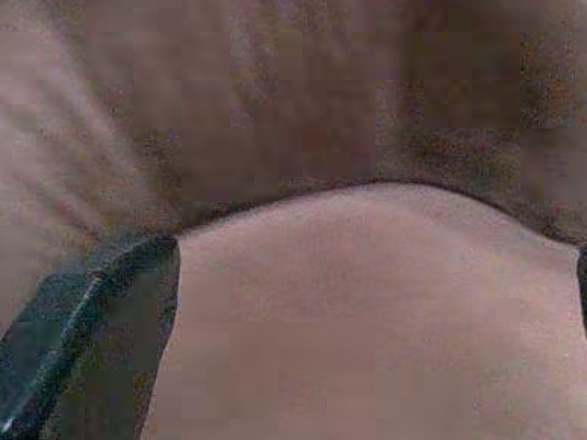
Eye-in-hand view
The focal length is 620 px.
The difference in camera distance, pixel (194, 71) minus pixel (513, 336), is fourteen centimetres.
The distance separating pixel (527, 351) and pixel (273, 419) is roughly twenty-three centimetres.
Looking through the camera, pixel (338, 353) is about fifty-six centimetres away.
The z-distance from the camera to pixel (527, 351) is fifty-three centimetres.
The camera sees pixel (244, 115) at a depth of seventy-one centimetres.
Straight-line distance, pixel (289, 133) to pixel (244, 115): six centimetres.
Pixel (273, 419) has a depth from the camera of fifty-three centimetres.
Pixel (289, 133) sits seventy-two centimetres from the camera.
